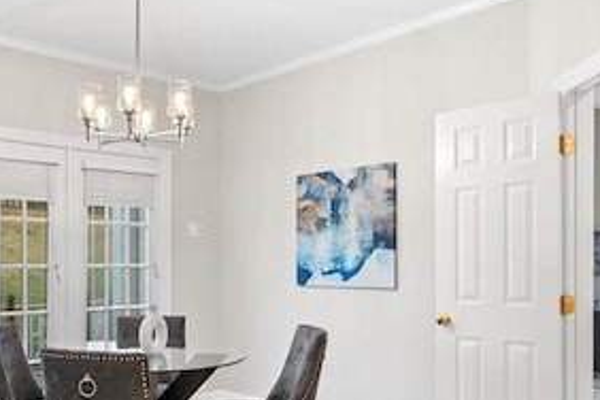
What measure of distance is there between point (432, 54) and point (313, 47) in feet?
3.03

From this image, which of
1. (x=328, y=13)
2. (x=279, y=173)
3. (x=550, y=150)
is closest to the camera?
(x=550, y=150)

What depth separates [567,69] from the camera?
3766 millimetres

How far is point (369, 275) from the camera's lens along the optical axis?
4.82 meters

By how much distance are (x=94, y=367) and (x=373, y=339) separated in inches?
102

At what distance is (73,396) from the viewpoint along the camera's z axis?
2.63 meters

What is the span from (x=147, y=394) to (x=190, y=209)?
3216 millimetres

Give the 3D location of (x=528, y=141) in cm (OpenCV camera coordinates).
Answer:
(117, -29, 384)

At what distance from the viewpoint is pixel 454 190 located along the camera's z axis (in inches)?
162

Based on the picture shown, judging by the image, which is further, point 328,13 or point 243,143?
point 243,143

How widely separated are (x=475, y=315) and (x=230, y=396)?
2.56 meters

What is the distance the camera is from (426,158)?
4.61m

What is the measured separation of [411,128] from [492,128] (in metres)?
0.80

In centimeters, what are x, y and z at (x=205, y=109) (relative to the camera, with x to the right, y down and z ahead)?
(-88, -81, 597)

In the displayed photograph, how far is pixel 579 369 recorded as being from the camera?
12.1ft

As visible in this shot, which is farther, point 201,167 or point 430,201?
point 201,167

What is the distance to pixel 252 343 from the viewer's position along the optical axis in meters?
5.63

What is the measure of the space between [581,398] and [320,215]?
2.16 meters

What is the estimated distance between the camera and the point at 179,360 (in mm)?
3391

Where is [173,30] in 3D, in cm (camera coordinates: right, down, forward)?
(-90, -117, 457)

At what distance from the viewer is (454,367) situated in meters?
4.01

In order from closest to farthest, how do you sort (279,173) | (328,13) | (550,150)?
1. (550,150)
2. (328,13)
3. (279,173)

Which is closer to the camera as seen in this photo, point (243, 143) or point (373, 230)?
point (373, 230)
